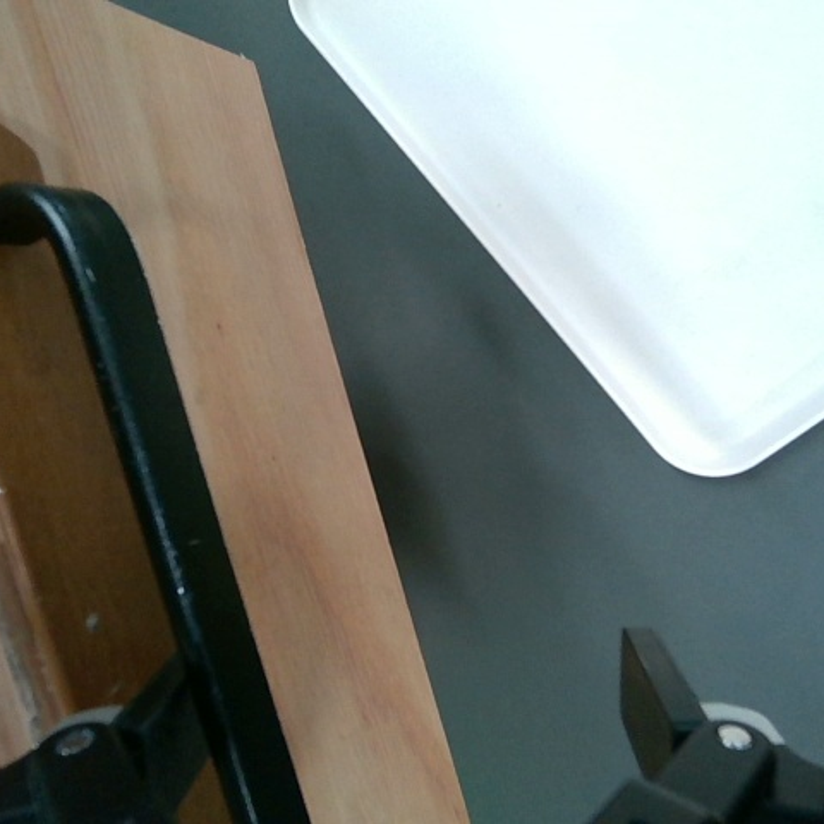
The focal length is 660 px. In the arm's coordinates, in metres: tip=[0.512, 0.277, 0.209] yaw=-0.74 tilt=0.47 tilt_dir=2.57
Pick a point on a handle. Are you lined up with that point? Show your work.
Handle: at (78, 222)
Going straight down, the gripper lands at: (636, 430)
Offset right in the image ≈ -0.042 m
Offset up in the image ≈ 0.095 m
Image right, in the arm's axes = (cos(yaw), sin(yaw)) = (cos(-0.74), sin(-0.74)) = (0.738, -0.674)
Image up, in the arm's axes = (-sin(yaw), cos(yaw)) = (0.674, 0.738)
Move = offset right · image right + offset up · image up = -0.042 · (0.738, -0.674) + 0.095 · (0.674, 0.738) = (0.033, 0.098) m
New position = tip + move = (0.512, 0.277) + (0.033, 0.098) = (0.545, 0.375) m
Distance to move = √(0.033² + 0.098²) = 0.103 m
Lined up (within 0.02 m)? 0.103 ≥ 0.02, so no
